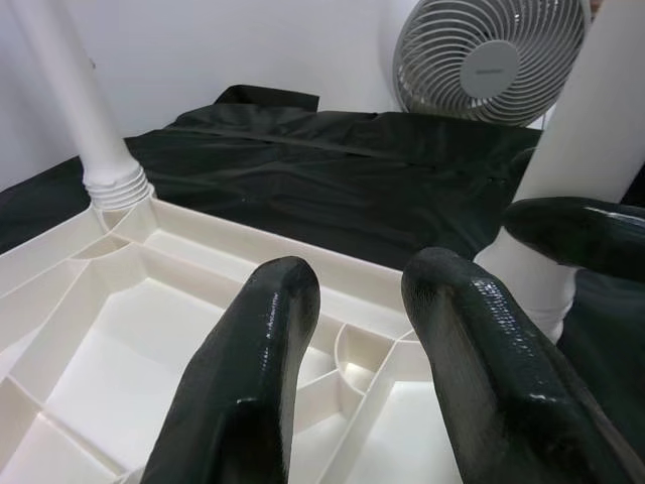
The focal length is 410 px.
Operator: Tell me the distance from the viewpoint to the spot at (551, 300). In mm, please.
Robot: 205
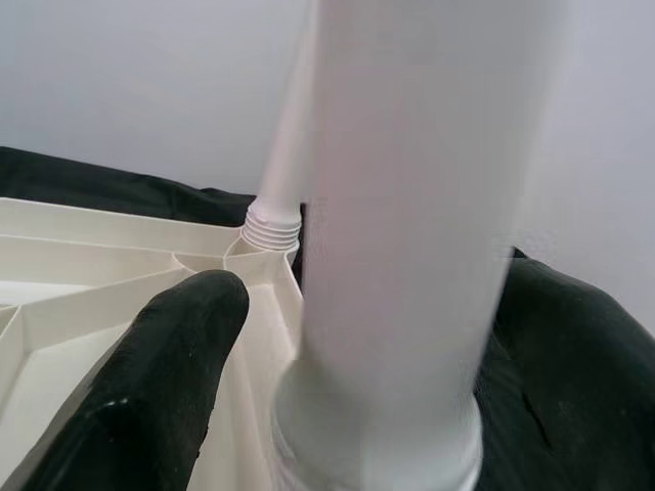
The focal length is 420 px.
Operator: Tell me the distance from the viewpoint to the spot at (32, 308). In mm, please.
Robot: 232
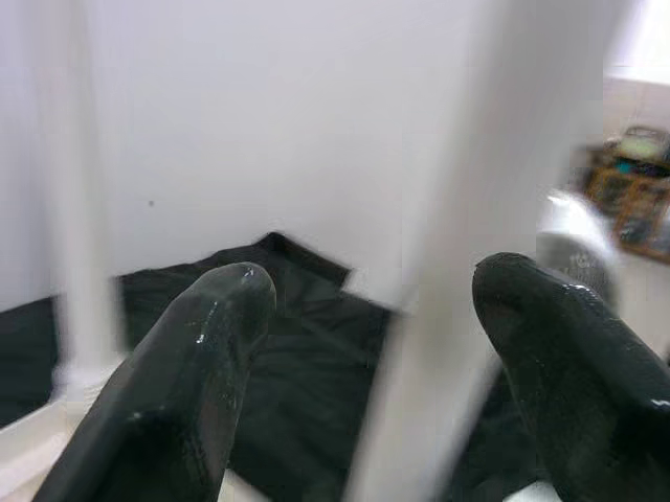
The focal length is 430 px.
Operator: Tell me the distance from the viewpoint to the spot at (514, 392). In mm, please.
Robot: 79
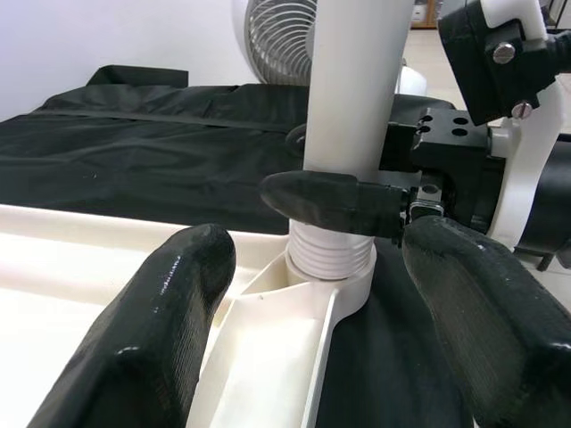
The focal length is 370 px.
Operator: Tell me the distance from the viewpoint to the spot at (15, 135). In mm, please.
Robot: 500
